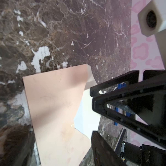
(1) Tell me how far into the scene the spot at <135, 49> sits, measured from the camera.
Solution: 65.5 cm
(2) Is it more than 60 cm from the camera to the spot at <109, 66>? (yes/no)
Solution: No
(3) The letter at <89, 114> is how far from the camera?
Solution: 19.2 cm
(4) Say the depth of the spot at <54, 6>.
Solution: 11.0 cm
